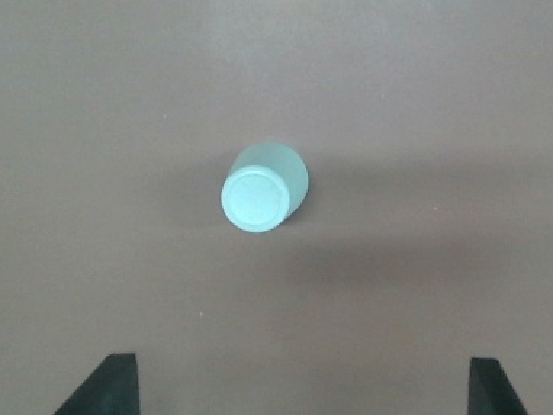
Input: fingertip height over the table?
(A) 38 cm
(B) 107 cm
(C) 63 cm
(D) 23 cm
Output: A
